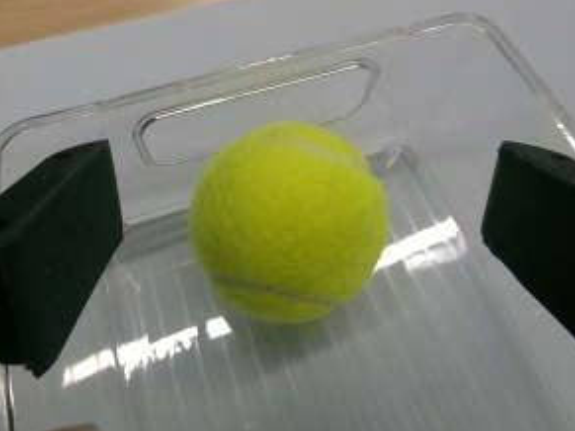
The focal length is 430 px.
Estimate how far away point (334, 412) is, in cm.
15.4
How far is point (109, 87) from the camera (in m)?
0.220
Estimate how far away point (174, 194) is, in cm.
19.1
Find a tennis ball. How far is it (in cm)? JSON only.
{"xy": [291, 206], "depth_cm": 11.9}
